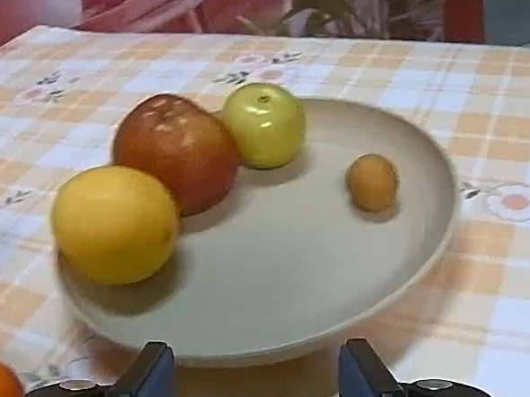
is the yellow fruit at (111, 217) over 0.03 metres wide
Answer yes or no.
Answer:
yes
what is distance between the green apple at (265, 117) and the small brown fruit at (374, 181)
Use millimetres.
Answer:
Straight line: 72 millimetres.
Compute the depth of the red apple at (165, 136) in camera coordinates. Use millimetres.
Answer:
The red apple at (165, 136) sits about 325 millimetres away.
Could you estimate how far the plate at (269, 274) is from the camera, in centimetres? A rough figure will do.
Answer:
Approximately 31 centimetres.
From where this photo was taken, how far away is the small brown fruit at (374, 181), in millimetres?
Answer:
I'd estimate 317 millimetres.
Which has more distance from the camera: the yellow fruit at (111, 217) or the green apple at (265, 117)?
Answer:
The green apple is further.
